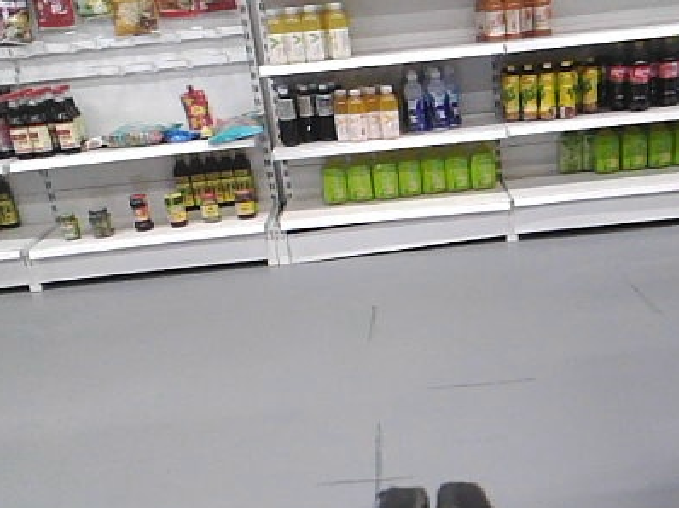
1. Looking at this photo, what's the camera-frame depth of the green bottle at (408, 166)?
337.0 centimeters.
